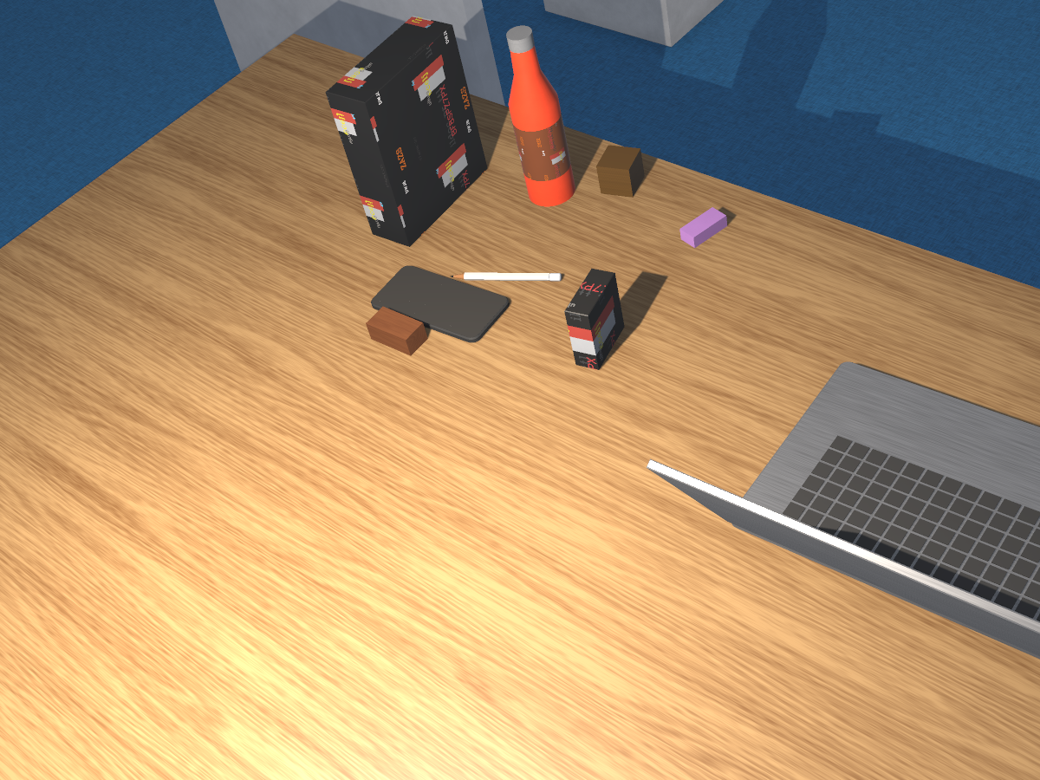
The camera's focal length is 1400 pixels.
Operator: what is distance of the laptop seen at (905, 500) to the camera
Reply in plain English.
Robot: In this image, the depth of the laptop seen at (905, 500) is roughly 4.3 ft.
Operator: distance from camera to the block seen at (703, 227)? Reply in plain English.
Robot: The camera sees the block seen at (703, 227) at a depth of 5.4 ft.
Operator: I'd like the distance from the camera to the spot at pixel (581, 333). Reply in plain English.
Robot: The estimated depth of the spot at pixel (581, 333) from the camera is 4.9 ft.
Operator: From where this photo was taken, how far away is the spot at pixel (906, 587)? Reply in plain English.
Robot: The estimated depth of the spot at pixel (906, 587) from the camera is 3.7 ft.
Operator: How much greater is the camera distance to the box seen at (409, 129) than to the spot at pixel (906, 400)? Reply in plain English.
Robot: Subtracting the depth of the spot at pixel (906, 400) from that of the box seen at (409, 129) gives 0.8 ft.
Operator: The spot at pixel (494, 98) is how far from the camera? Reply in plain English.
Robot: The range from the camera to the spot at pixel (494, 98) is 8.9 ft.
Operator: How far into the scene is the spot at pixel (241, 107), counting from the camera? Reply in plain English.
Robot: The camera sees the spot at pixel (241, 107) at a depth of 6.7 ft.
